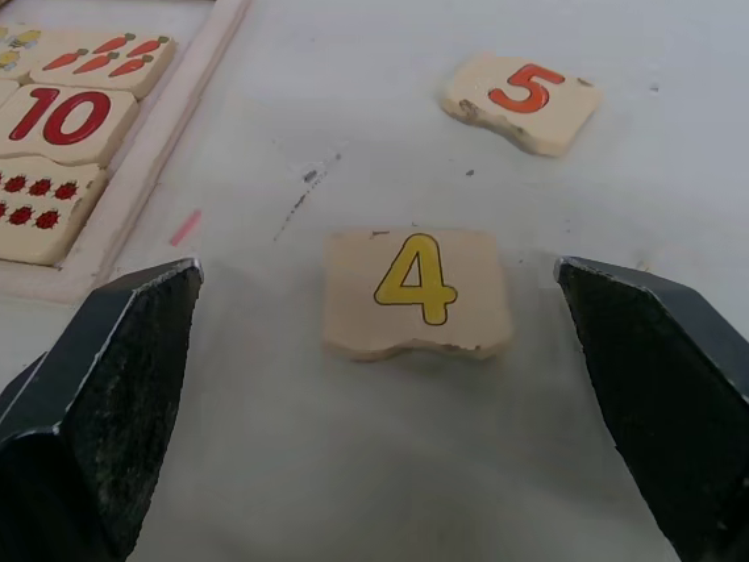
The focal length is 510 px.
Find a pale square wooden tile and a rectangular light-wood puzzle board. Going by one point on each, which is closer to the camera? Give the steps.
Pale square wooden tile: pixel (404, 288), depth ≈ 10.1 cm
Rectangular light-wood puzzle board: pixel (133, 51), depth ≈ 15.0 cm
Compare the depths: 10.1 < 15.0
Closer to the camera: pale square wooden tile
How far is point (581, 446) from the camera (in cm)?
8.4
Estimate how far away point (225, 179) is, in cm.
12.5
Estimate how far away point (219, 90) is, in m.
0.14
